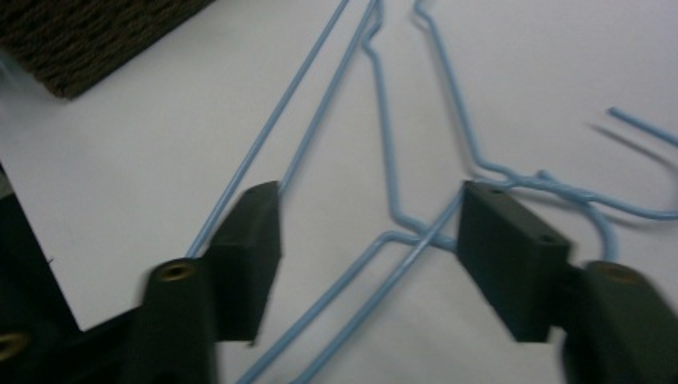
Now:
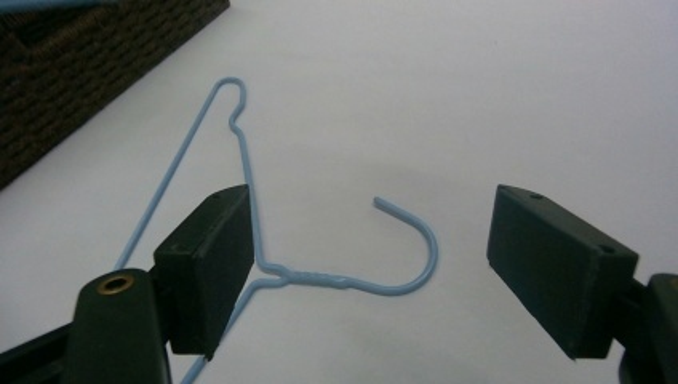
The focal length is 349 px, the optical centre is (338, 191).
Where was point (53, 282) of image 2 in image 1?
[169, 178]
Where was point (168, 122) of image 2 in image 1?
[290, 28]
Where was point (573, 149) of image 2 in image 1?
out of view
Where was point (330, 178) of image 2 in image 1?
[481, 134]
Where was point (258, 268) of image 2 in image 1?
[389, 217]
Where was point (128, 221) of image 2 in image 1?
[245, 132]
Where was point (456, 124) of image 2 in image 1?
[657, 100]
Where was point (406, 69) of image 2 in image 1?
[594, 16]
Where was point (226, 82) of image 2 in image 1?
out of view
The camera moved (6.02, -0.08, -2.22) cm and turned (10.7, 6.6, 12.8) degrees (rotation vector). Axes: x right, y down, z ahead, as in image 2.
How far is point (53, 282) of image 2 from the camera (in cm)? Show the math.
In image 1: (169, 178)
Lens distortion: small
Without the rotation = (169, 178) rotated by (-10.7, -6.6, -12.8) degrees = (121, 291)
Shift in x = 121 - 53 = 68 px
Pixels from centre = 121 - 338 = -217 px
Depth = (focal length * move right - pixels from centre * move ahead) / shift = (349 * 6.02 - (-217) * (-2.22)) / 68 = (2100.98 - 481.74) / 68 = 1619.24 / 68 = 23.8 cm
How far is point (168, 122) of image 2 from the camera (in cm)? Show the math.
In image 1: (290, 28)
Lens distortion: small
Without the rotation = (290, 28) rotated by (-10.7, -6.6, -12.8) degrees = (226, 116)
Shift in x = 226 - 168 = 58 px
Pixels from centre = 226 - 338 = -112 px
Depth = (focal length * move right - pixels from centre * move ahead) / shift = (349 * 6.02 - (-112) * (-2.22)) / 58 = (2100.98 - 248.64) / 58 = 1852.34 / 58 = 31.9 cm
